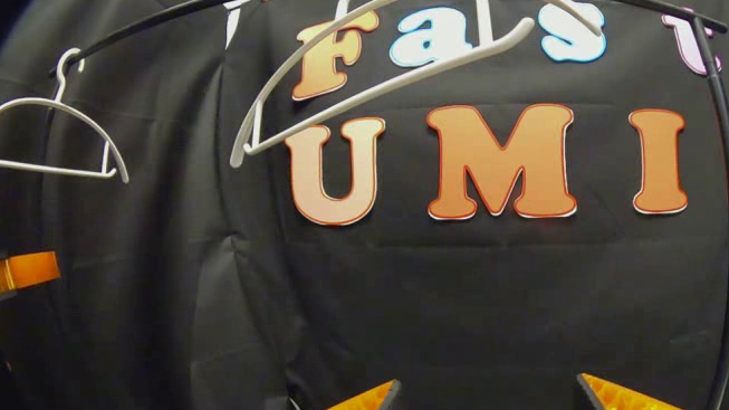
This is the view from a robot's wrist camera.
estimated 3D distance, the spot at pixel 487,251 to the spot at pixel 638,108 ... 602mm
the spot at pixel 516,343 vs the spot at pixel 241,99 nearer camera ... the spot at pixel 516,343
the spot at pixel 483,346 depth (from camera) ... 847mm
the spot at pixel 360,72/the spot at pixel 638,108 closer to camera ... the spot at pixel 638,108
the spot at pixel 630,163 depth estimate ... 699mm
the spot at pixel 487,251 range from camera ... 851mm
